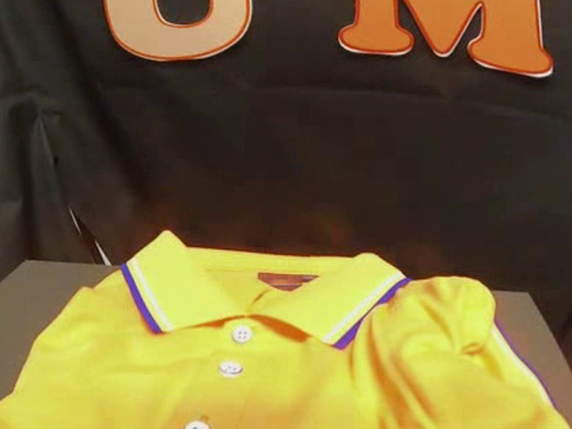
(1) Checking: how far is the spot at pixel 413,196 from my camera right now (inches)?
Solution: 32.6 in
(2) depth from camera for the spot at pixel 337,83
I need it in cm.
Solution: 75.8 cm
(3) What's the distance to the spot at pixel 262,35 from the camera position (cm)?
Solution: 74.0 cm
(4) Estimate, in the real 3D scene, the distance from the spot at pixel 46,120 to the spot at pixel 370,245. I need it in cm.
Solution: 76.4 cm
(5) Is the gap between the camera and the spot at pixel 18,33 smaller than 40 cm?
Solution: nope
